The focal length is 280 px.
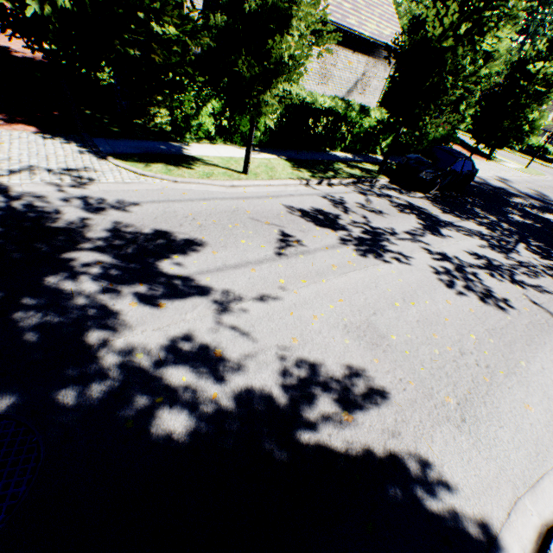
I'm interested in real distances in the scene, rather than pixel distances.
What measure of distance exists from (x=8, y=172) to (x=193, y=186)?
3902mm

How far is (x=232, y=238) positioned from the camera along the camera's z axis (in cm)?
614

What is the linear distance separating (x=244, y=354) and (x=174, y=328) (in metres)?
1.09

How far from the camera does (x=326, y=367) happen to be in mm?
4137

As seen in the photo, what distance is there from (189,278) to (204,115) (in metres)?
7.26

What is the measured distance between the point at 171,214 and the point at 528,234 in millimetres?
13721

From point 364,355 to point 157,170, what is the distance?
7.05m

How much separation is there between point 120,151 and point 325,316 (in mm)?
7563

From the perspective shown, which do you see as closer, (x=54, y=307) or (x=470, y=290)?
(x=54, y=307)

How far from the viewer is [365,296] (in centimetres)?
566

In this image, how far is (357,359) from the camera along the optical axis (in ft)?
14.4

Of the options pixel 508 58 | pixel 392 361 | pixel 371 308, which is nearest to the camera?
pixel 392 361

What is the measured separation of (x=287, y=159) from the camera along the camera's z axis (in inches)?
440

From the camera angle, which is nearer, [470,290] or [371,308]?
[371,308]

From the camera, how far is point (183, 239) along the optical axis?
223 inches

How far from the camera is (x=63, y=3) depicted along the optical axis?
6.42 meters

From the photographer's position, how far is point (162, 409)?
3174mm

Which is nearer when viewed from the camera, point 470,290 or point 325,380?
point 325,380

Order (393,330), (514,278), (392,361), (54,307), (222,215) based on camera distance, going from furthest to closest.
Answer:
1. (514,278)
2. (222,215)
3. (393,330)
4. (392,361)
5. (54,307)

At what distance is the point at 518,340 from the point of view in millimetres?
5742

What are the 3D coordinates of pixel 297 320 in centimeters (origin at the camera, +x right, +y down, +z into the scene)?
(36, 75, 473)

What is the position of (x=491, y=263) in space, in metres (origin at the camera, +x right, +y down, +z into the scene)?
(6.49, -0.40, 8.36)

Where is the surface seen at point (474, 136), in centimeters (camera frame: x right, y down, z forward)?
(1146, -811, 1598)
